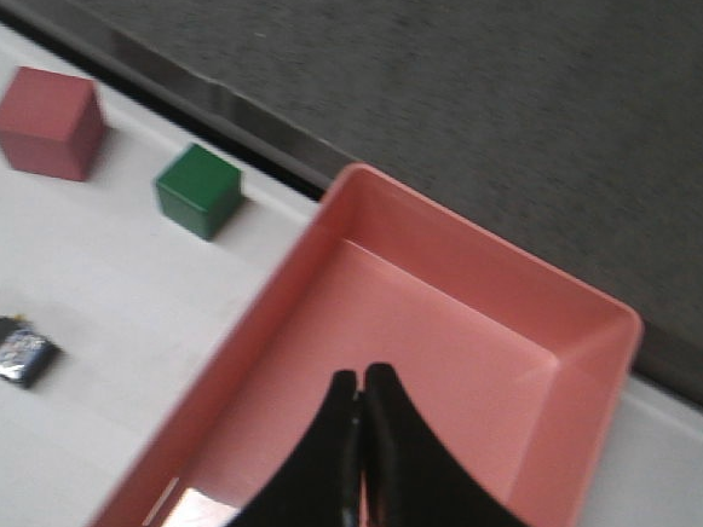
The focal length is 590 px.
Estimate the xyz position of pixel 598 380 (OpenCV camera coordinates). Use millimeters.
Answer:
(176, 83, 426)

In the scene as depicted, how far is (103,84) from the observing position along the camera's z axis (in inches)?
21.23

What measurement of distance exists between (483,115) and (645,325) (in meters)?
0.20

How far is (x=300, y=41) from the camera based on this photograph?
0.47 meters

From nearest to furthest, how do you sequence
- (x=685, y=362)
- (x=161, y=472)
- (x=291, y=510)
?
1. (x=291, y=510)
2. (x=161, y=472)
3. (x=685, y=362)

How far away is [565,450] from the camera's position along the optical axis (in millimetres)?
414

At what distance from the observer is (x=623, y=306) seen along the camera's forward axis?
41.0 centimetres

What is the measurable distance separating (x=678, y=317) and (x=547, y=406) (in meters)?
0.12

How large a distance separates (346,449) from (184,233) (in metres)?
0.44

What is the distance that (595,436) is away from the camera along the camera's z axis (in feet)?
1.28

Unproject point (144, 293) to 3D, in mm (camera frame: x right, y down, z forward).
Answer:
(-162, 23, 470)

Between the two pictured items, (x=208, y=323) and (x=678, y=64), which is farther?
(x=678, y=64)

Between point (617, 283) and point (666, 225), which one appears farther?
point (666, 225)

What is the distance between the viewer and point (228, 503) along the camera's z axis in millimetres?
410

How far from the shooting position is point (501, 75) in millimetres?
500

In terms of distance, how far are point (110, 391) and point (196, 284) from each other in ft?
0.33

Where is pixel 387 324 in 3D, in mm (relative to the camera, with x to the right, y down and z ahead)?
(30, 50, 486)

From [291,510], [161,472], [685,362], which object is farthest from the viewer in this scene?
[685,362]

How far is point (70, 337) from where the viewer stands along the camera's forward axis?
44.8 cm

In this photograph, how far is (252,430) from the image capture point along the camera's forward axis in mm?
433

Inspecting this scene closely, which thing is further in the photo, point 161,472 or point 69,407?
point 69,407

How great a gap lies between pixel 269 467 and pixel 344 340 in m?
0.11

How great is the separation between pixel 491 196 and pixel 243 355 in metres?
0.21
